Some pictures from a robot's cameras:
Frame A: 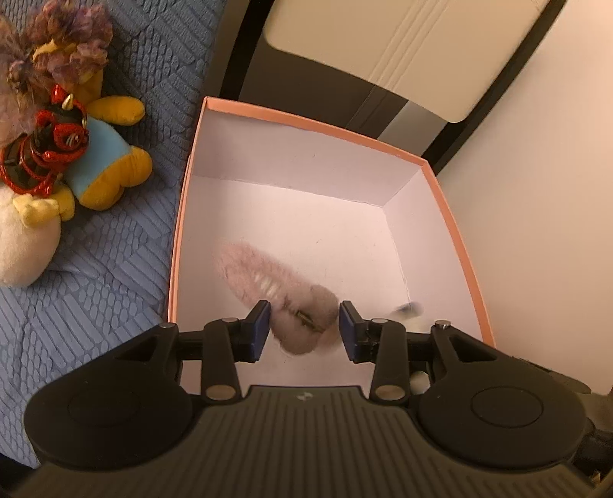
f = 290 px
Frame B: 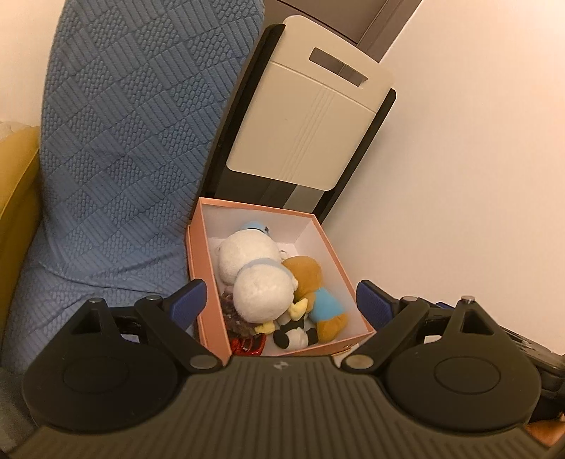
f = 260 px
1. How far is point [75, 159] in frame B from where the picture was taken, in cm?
38.6
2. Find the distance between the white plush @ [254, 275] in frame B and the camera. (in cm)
43.8
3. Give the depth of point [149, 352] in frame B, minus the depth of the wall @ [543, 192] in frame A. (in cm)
-21.4
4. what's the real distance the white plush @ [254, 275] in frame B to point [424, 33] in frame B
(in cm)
77.3
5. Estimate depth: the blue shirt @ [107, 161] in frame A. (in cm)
21.8
